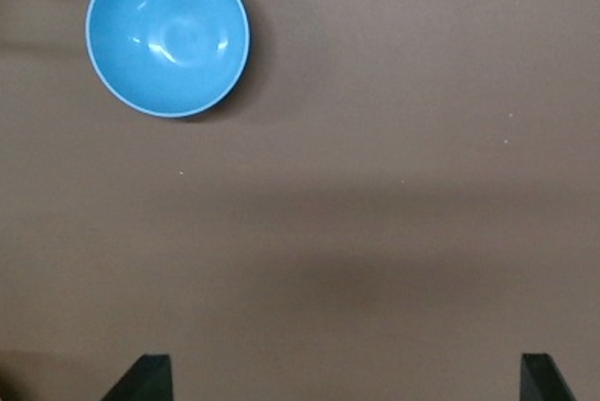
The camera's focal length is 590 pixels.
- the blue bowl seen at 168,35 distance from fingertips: 438 mm
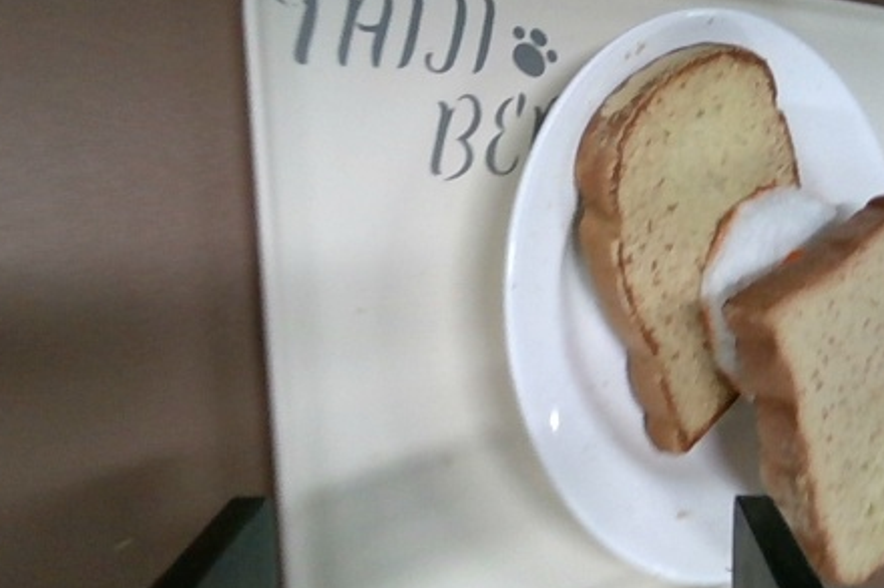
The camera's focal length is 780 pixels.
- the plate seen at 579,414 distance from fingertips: 131 mm
